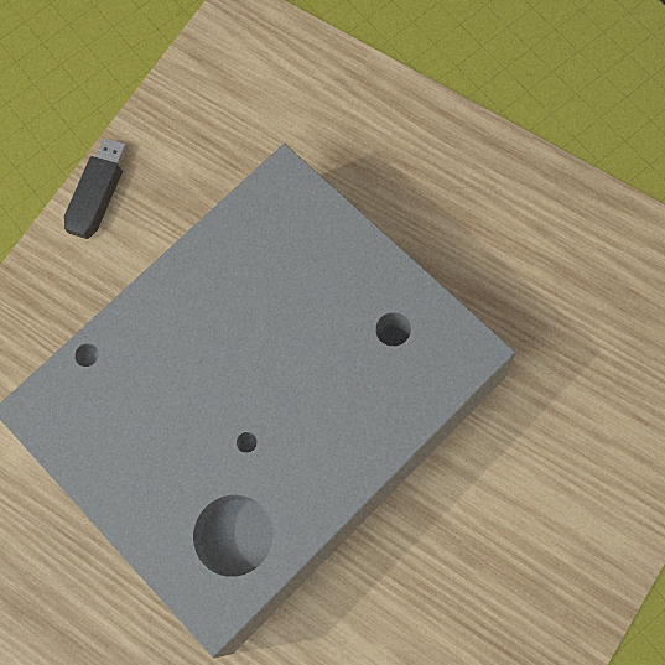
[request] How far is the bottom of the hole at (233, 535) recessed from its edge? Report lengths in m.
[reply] approximately 0.016 m
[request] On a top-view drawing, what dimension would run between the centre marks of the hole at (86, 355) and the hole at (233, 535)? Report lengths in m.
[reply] approximately 0.102 m
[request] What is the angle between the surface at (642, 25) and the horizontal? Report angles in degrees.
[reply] approximately 0 degrees
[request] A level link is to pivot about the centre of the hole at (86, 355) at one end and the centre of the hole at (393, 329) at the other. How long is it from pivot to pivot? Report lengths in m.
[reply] approximately 0.133 m
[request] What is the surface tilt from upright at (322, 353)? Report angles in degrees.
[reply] approximately 90 degrees
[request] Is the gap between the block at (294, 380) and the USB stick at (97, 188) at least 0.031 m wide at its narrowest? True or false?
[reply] true
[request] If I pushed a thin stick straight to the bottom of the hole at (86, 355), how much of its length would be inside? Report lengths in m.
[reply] approximately 0.008 m
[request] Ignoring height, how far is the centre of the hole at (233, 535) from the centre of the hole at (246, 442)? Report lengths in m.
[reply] approximately 0.038 m
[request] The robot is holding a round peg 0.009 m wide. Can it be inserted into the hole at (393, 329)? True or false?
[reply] true
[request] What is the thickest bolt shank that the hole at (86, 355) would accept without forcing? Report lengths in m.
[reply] approximately 0.011 m
